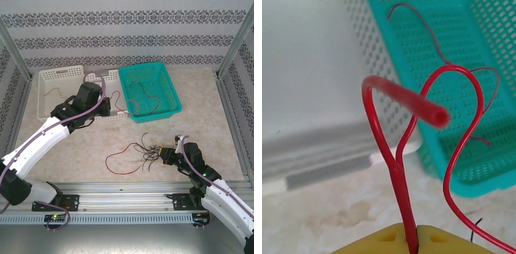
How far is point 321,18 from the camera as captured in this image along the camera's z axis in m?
0.419

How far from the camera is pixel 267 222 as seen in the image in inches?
12.23

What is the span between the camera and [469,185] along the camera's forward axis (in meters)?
0.272

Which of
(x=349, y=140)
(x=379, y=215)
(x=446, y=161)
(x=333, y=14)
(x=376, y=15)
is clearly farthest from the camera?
(x=333, y=14)

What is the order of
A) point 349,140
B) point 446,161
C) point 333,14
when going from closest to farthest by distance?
1. point 446,161
2. point 349,140
3. point 333,14

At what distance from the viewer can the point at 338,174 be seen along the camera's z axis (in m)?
0.273

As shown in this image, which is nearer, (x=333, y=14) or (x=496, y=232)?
(x=496, y=232)

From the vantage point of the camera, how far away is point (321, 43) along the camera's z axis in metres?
0.405

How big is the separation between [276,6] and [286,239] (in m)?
0.308

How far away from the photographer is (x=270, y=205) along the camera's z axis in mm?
317

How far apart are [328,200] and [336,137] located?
0.079 m

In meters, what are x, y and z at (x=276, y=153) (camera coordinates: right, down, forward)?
(-0.130, 0.031, 0.336)

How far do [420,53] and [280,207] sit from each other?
0.295 m

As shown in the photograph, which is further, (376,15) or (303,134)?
(303,134)

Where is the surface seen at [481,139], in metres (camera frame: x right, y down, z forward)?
(0.140, 0.018, 0.415)

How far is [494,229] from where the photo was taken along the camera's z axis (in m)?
0.374

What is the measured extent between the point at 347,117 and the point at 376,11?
13.6cm

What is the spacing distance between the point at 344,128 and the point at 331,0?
205 millimetres

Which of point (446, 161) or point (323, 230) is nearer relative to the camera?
point (446, 161)

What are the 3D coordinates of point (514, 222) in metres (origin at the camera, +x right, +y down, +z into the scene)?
(0.181, 0.138, 0.385)

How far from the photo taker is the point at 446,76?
0.443 meters

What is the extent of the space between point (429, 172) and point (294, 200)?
16.5cm

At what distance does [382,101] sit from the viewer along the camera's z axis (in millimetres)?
378
